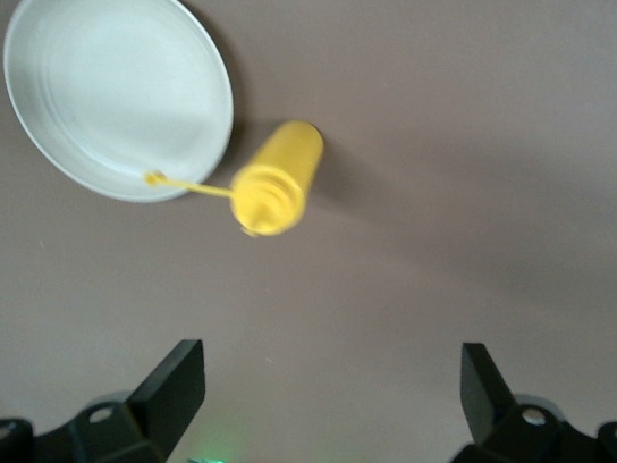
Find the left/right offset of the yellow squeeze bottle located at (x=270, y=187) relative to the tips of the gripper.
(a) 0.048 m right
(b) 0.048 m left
(b)
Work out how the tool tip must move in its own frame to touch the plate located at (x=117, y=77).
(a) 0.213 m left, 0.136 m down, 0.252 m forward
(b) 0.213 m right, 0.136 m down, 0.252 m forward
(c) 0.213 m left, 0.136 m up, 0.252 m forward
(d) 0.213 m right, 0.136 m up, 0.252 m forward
(c)
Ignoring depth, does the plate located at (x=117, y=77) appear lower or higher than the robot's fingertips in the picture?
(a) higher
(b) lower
(a)
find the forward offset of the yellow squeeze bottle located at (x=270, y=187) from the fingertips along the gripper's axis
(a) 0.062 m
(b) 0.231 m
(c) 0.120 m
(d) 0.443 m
(c)
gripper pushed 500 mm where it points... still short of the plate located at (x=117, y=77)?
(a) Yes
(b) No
(b)
